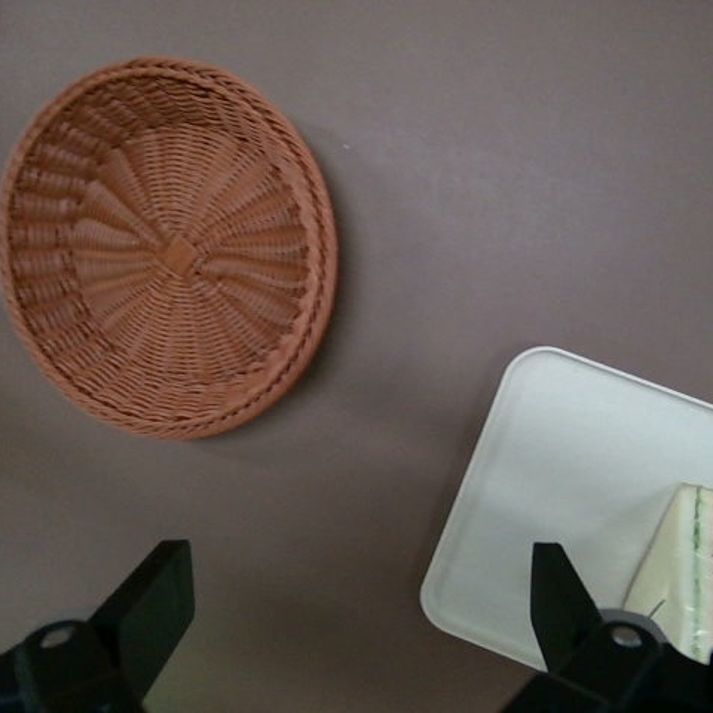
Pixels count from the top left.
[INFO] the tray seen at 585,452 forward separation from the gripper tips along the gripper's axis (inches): 11.7
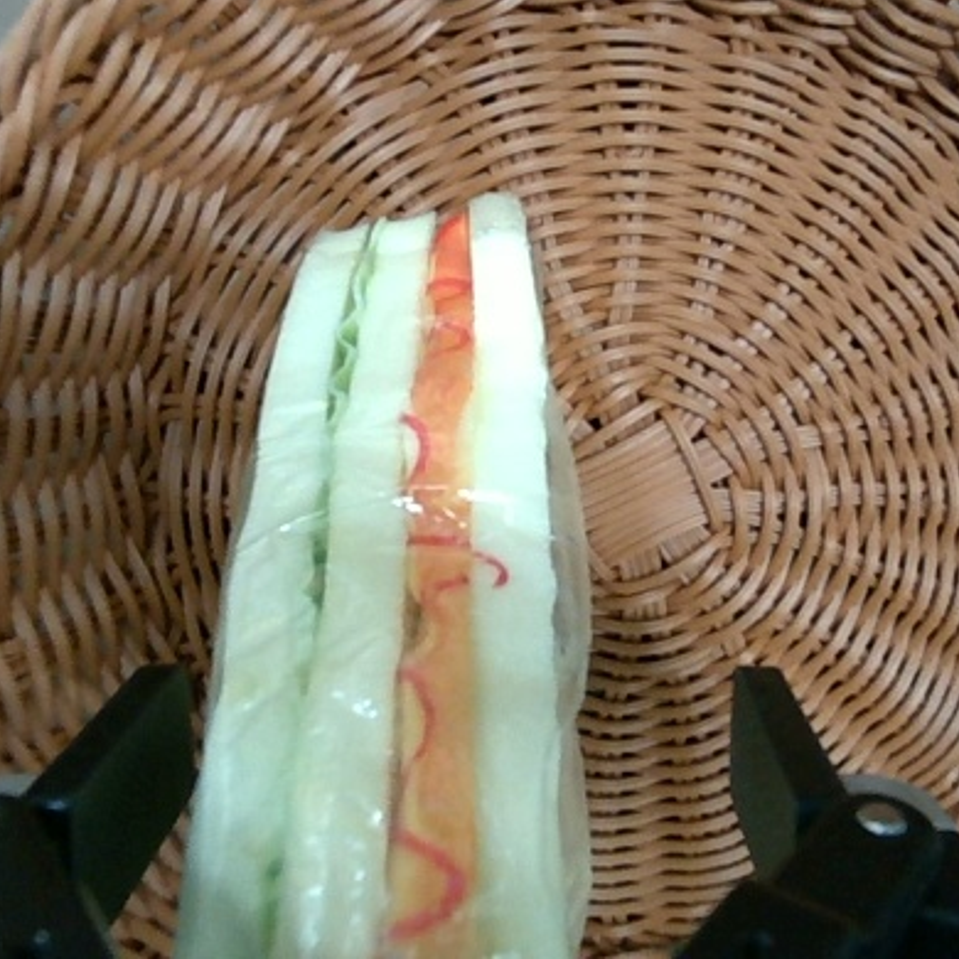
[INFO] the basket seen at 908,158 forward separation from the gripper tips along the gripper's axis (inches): 2.7
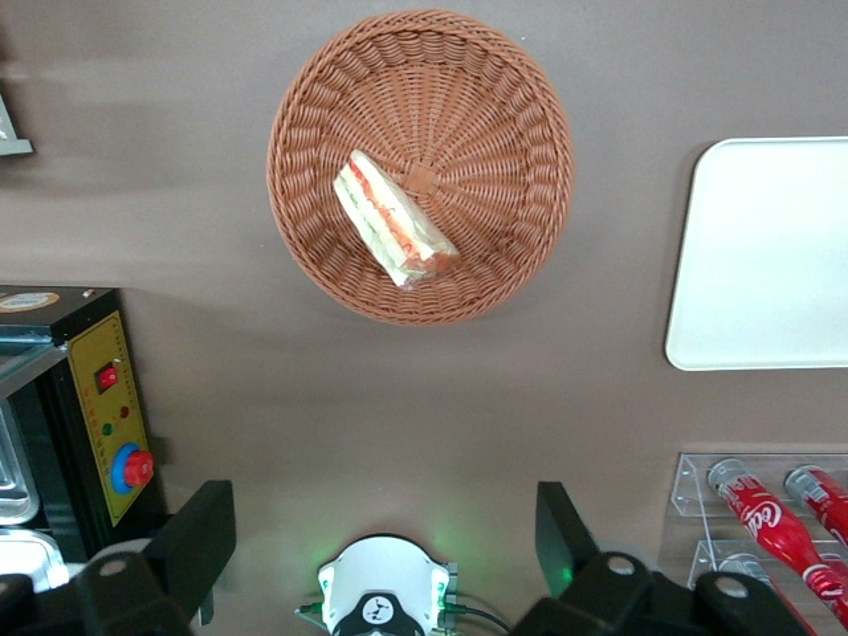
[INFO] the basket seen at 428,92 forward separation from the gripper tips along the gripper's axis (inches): 14.9
